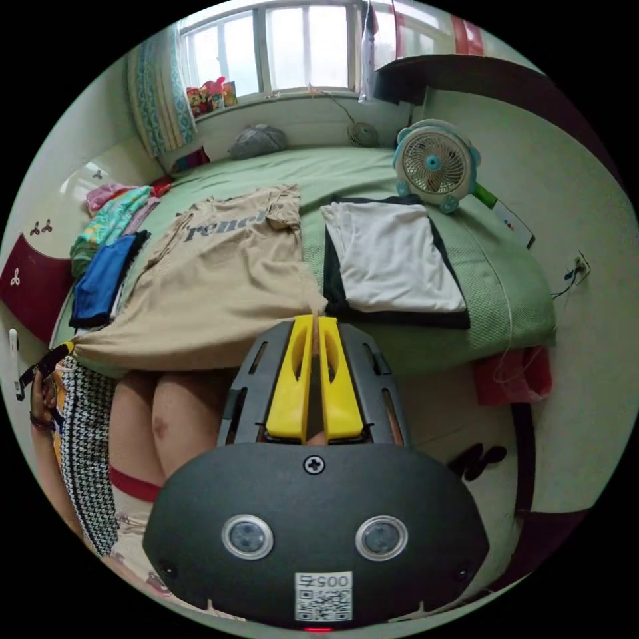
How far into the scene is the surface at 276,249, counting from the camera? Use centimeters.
40.9
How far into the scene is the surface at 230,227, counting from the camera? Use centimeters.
47.9
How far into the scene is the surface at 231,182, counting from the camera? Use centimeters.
70.7
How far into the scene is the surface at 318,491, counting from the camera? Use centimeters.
3.9
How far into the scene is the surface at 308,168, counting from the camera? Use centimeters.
73.1
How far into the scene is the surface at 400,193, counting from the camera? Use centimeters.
54.2
